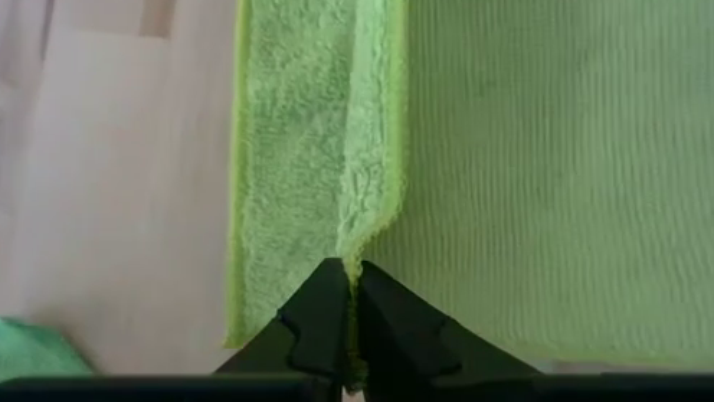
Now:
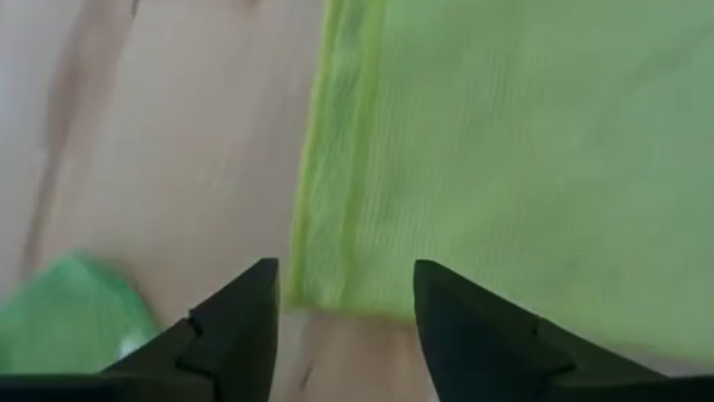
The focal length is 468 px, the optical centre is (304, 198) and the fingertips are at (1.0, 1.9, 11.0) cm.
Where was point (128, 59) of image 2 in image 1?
[44, 105]
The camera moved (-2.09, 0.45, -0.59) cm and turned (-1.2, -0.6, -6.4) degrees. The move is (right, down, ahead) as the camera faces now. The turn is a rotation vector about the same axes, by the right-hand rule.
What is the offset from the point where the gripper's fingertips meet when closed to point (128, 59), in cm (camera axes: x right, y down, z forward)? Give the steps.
Same point in image 1: (44, 105)
Lens distortion: small
Without the rotation = (44, 105) rotated by (1.2, 0.6, 6.4) degrees = (62, 67)
Disparity in x = 62 - 128 = -66 px
Pixels from centre = 62 - 304 = -242 px
Depth = (focal length * move right - pixels from centre * move ahead) / disparity = (468 * (-2.09) - (-242) * (-0.59)) / (-66) = (-978.12 - 142.78) / (-66) = -1120.9 / (-66) = 17.0 cm
Right of the camera = (x - centre x) * depth / focal length = (128 - 304) * 17.0 / 468 = -6.4 cm
Down from the camera = (y - centre y) * depth / focal length = (59 - 198) * 17.0 / 468 = -5.0 cm
From the fingertips = (right, down, depth) - fingertips = (-6.4, -5.0, 17.0) - (1.0, 1.9, 11.0) = (-7.4, -6.9, 6.0) cm
Between the fingers? no
